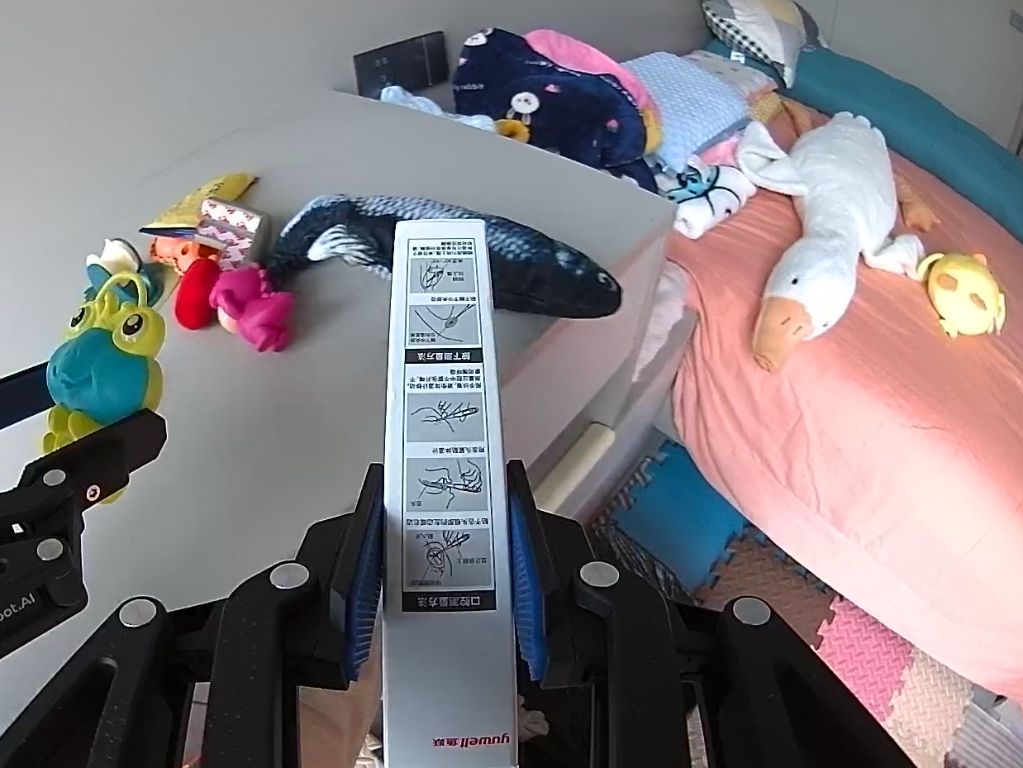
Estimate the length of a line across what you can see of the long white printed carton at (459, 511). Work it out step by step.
Actual span ≈ 2.5 cm
Edges: (385, 513), (507, 510)
Span in the image = √((507 − 385)² + (513 − 510)²) = 122 px
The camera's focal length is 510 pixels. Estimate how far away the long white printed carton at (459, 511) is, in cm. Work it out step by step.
Distance from the camera = focal length × actual span ÷ span in the image = 510 × 2.5 ÷ 122 = 10.5 cm
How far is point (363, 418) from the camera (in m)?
0.263
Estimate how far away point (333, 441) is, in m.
0.255
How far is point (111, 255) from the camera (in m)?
0.321
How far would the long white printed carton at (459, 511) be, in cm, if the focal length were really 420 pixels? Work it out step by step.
Distance from the camera = focal length × actual span ÷ span in the image = 420 × 2.5 ÷ 122 = 8.6 cm
